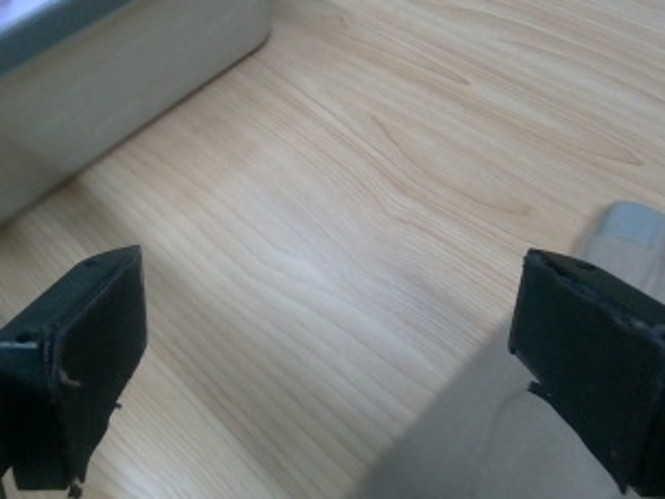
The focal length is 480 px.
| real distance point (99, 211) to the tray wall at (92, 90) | 6.0 centimeters |
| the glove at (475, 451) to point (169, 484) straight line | 11.2 centimeters |
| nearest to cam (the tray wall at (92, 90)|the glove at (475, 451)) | The glove |
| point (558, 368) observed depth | 8.8 centimeters |
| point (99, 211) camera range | 23.7 centimeters |
